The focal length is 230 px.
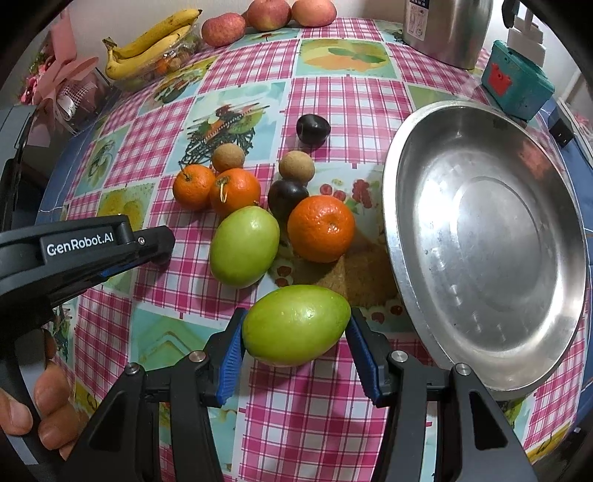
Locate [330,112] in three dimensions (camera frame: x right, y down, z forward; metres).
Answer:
(0.031, -0.129, 0.174)

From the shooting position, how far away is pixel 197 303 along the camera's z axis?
0.16 meters

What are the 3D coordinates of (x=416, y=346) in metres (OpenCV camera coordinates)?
(0.079, 0.060, 0.125)

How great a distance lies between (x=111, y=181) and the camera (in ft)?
0.70

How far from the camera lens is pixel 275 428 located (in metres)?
0.12

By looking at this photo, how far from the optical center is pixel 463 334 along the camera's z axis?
0.12 m

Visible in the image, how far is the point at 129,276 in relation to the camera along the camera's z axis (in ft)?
0.57

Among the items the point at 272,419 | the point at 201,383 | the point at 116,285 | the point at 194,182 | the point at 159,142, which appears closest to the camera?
the point at 201,383

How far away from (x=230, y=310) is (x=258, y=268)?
0.150ft

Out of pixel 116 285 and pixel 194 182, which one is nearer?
pixel 194 182

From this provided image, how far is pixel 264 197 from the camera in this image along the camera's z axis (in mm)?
166

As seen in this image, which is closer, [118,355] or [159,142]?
[118,355]

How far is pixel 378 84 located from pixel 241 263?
0.22m

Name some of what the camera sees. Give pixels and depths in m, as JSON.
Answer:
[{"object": "round steel tray", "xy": [408, 208], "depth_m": 0.135}, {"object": "smooth green oval fruit", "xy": [297, 326], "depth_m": 0.092}]

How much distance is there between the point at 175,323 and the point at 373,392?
0.492ft

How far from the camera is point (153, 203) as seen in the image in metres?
0.19

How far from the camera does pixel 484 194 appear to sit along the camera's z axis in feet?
0.45

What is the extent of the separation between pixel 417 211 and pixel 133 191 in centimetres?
27.2
